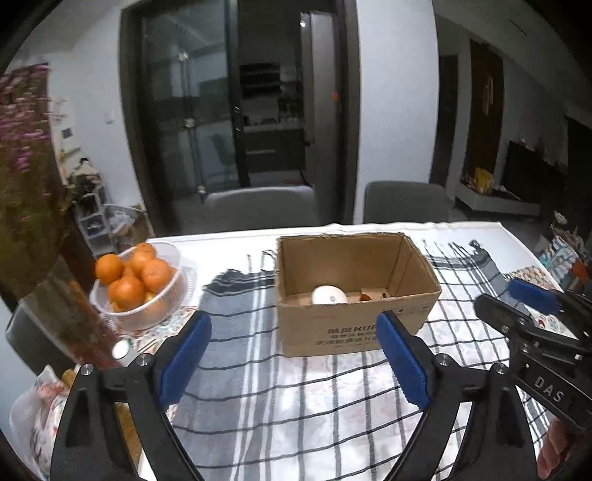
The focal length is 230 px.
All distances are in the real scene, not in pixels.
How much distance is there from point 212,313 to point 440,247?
0.64 meters

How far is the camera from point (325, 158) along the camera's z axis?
1567 millimetres

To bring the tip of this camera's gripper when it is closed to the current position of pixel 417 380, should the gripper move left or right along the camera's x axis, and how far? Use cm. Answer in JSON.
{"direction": "right", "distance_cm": 4.9}

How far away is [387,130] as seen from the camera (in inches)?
48.23

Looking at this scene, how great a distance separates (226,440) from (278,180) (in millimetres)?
2990

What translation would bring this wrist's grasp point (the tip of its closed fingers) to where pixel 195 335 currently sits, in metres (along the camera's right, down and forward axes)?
(-0.047, 0.005, -0.034)

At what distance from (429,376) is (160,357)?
10.6 cm

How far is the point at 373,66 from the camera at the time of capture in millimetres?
968

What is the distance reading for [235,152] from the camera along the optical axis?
1.38m

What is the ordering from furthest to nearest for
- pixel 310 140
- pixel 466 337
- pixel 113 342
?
pixel 310 140, pixel 466 337, pixel 113 342

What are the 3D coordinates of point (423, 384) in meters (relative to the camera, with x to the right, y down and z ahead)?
(0.049, 0.050, 0.065)

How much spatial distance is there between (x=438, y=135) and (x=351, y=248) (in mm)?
2980

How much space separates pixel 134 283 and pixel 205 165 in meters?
1.29

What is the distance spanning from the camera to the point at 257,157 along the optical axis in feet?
9.00

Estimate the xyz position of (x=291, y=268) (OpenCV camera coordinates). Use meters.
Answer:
(-0.004, 0.031, 0.416)

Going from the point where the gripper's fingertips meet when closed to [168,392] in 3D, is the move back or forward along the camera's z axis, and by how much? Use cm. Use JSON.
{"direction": "back", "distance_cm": 6.7}

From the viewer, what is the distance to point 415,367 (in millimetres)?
73

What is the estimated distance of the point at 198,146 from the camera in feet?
4.36

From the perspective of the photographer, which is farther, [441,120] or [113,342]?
[441,120]

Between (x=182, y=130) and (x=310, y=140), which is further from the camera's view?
(x=310, y=140)

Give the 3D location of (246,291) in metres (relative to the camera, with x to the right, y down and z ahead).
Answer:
(-0.102, 0.086, 0.486)

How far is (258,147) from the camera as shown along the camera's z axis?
8.714 ft

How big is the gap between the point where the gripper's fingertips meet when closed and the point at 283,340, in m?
0.21

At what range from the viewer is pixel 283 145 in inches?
104.71

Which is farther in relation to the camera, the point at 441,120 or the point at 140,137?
the point at 441,120

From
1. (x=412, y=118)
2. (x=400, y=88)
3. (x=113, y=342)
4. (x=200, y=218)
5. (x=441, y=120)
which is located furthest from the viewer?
(x=441, y=120)

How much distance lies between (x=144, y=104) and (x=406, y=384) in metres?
1.82
